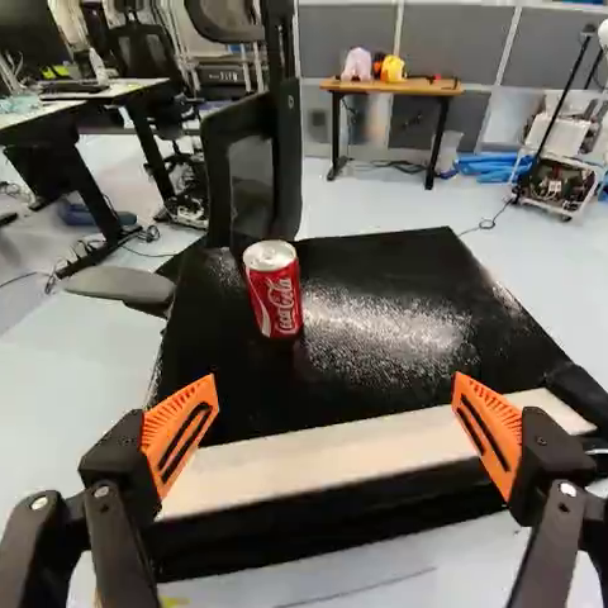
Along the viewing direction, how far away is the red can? about 32.6 cm
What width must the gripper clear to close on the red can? about 5.8 cm
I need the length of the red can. about 12.4 cm
